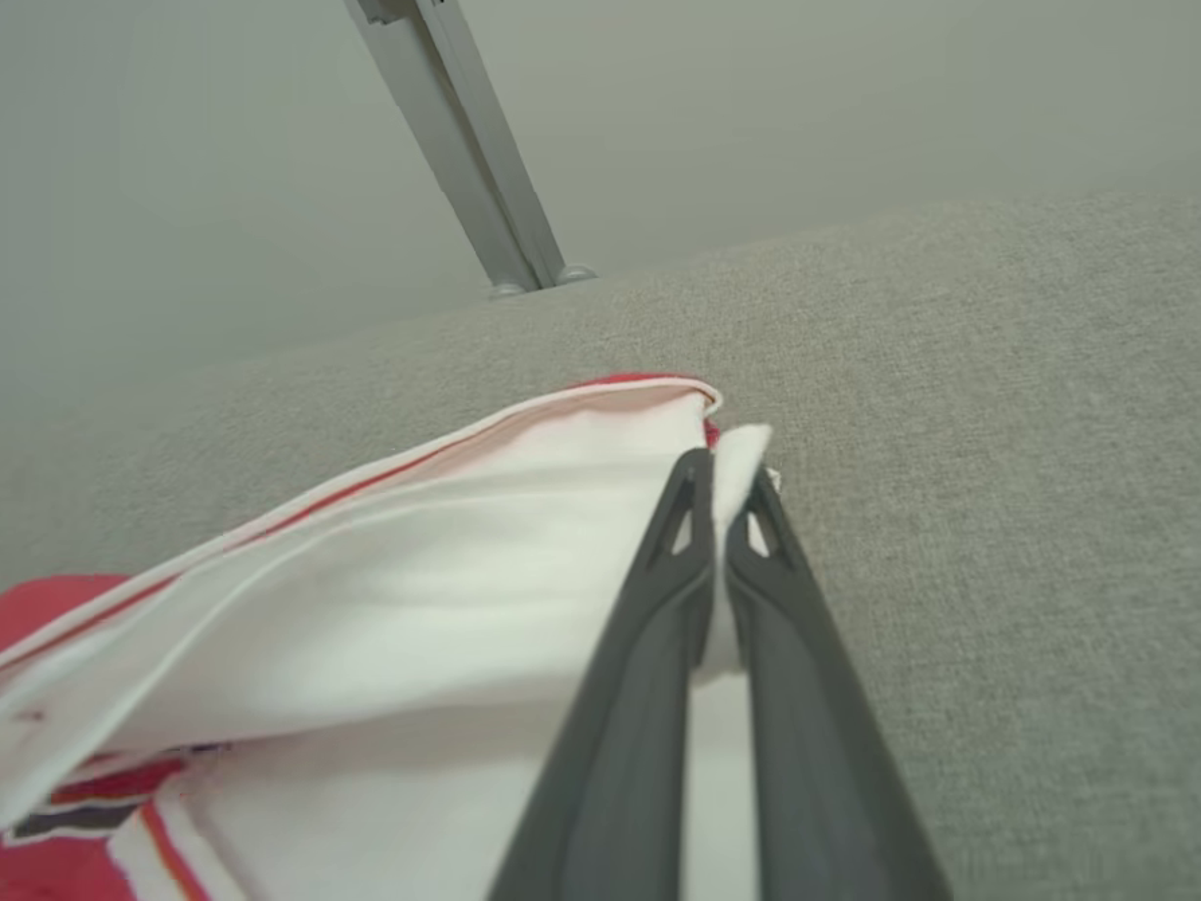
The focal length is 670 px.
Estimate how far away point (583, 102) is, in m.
0.525
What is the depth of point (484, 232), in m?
0.599
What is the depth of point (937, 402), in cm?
18.6
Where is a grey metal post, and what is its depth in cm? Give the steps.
Pixel: (441, 110)
Opposite edges: (409, 125), (492, 85)
Size in pixels = sqrt((492 - 409)^2 + (125 - 85)^2) = 92 px
Physical size ≈ 7.7 cm
Depth = focal length * physical size / size in pixels = 670 * 7.7 / 92 = 56.1 cm
